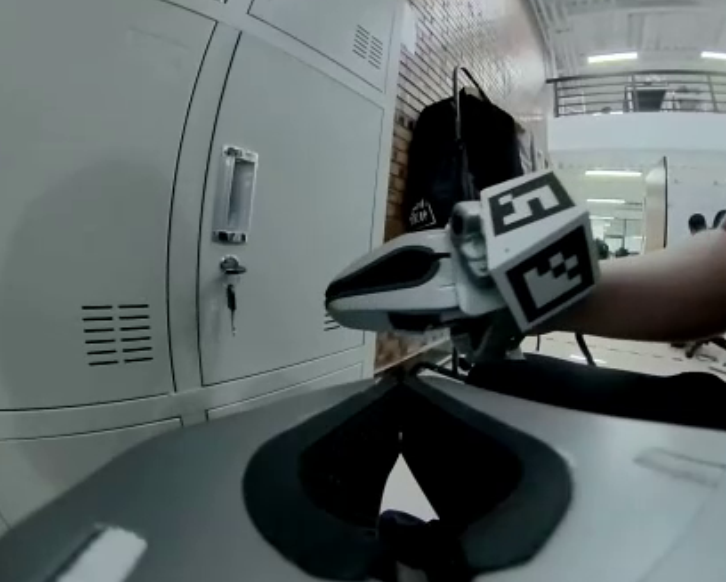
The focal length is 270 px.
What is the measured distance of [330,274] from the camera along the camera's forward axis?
16.70 inches

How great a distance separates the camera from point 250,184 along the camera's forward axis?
1.010 feet

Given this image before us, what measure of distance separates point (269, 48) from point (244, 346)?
1.298ft

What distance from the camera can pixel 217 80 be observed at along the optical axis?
0.250 metres

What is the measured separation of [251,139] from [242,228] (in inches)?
4.38

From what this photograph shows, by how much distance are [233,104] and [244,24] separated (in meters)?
0.120

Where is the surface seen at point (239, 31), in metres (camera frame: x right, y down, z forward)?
(-0.176, -0.319, 0.242)

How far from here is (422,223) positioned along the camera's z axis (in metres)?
1.035

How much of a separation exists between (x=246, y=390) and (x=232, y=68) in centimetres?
40.9

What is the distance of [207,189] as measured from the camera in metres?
0.279

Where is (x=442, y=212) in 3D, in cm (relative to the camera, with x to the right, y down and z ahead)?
(29.9, -29.8, 96.1)

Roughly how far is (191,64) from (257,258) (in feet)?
0.814

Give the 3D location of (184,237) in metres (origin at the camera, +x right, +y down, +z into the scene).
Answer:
(-0.199, -0.053, 0.275)

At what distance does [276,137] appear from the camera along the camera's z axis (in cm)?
31.8

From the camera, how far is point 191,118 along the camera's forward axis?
0.246 m

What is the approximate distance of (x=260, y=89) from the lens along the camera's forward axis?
0.286 m

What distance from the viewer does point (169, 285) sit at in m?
0.274
